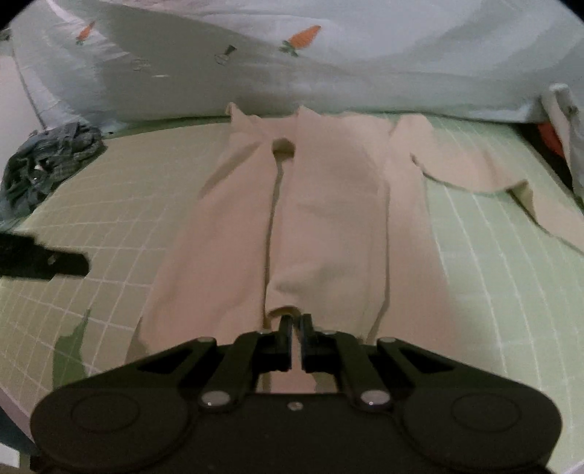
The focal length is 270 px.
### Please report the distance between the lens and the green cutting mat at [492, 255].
approx. 210 millimeters

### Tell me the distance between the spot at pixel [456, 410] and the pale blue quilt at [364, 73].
approx. 462 millimeters

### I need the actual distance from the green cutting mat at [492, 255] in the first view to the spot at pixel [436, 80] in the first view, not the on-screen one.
approx. 333 millimeters

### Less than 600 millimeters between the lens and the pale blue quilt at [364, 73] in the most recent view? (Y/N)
Y

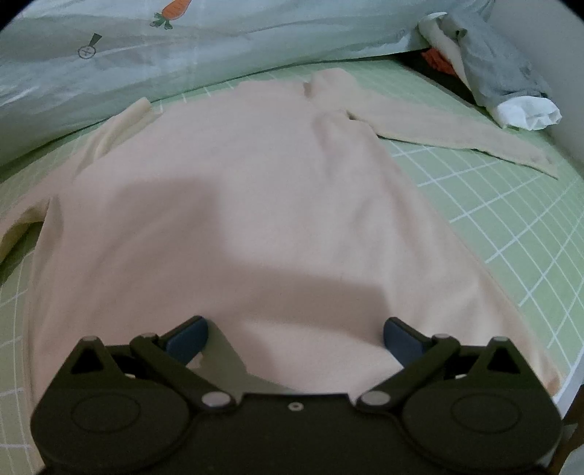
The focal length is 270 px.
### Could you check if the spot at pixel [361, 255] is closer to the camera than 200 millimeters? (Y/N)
Y

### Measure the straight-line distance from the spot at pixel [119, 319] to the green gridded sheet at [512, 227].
approx. 321 millimeters

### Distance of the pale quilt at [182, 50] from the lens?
approx. 268 millimeters

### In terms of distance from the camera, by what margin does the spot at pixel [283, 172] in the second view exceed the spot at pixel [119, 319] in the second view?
approx. 74 millimeters

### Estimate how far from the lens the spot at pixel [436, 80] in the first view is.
approx. 348 millimeters

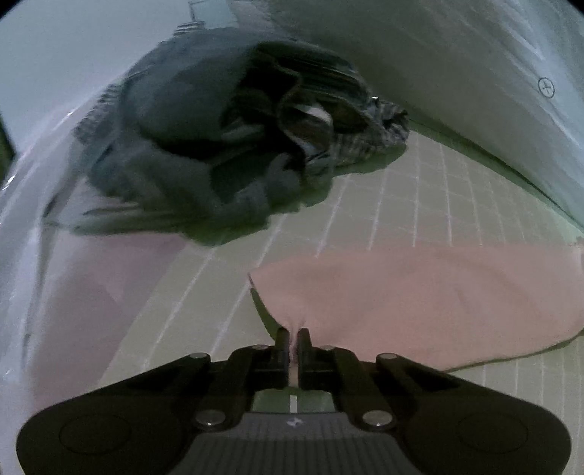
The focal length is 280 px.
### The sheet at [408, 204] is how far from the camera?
approx. 274 millimeters

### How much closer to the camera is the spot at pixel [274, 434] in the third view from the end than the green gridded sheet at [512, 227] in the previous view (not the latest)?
158 millimeters

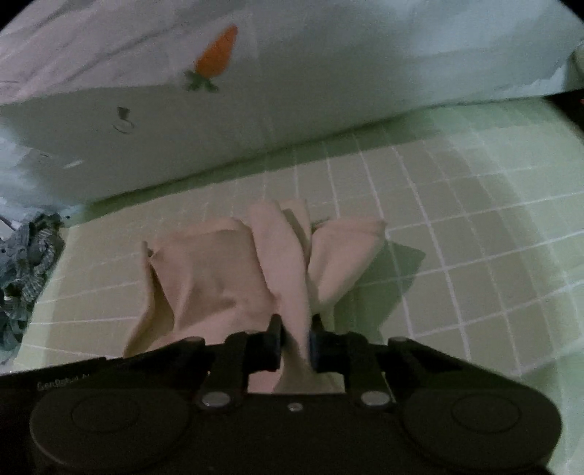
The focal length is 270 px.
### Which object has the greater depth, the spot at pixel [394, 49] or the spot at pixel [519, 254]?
the spot at pixel [394, 49]

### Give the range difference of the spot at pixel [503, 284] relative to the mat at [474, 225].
approx. -32 millimeters

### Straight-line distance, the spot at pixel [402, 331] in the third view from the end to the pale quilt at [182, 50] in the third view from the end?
approx. 407 millimeters

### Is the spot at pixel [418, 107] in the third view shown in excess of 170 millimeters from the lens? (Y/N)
Y

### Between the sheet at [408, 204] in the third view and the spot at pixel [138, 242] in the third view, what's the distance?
approx. 263 millimeters

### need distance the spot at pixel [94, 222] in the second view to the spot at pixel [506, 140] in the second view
approx. 510 millimeters

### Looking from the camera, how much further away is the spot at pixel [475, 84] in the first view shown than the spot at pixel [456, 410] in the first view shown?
approx. 293 millimeters

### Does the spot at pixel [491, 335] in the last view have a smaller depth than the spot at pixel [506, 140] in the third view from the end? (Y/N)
Y

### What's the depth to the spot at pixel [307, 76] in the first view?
approx. 379 millimeters

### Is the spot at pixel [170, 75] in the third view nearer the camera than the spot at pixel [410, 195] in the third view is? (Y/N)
Y

